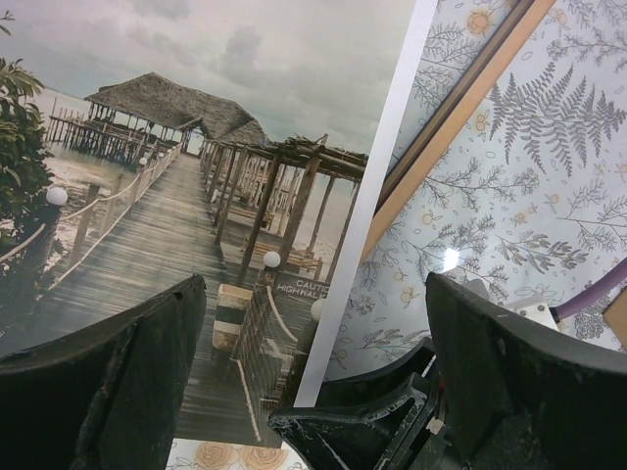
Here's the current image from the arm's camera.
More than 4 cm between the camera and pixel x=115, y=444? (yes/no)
Yes.
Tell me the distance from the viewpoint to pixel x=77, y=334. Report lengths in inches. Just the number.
3.5
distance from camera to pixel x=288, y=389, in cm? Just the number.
29.3
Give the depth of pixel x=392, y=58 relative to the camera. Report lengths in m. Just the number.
0.285
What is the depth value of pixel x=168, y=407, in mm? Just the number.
112
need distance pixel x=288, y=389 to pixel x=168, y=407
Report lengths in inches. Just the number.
7.6
